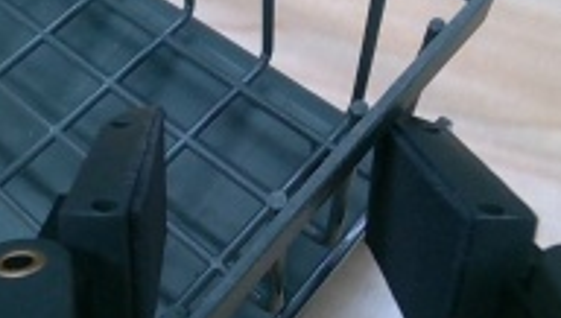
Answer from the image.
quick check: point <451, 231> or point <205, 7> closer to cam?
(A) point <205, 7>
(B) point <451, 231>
B

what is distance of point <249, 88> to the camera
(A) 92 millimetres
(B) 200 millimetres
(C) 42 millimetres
B

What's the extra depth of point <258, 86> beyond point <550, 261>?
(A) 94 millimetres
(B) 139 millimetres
B

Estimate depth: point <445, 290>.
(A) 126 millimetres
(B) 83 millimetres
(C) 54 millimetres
B

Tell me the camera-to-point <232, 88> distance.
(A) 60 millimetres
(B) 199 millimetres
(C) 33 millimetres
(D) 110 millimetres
B

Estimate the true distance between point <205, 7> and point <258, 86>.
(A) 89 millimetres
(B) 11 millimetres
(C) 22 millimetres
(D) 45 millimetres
D

